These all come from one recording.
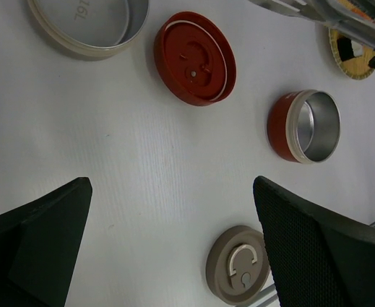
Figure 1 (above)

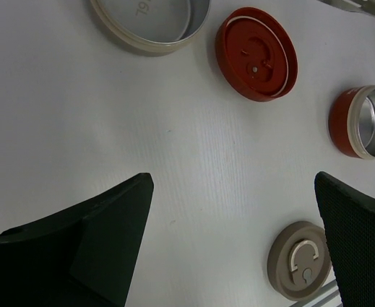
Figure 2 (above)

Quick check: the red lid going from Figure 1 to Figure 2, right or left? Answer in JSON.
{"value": "right"}
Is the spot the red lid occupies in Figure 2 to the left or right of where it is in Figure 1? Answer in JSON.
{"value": "right"}
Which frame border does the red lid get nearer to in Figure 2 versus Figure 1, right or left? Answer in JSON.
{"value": "right"}
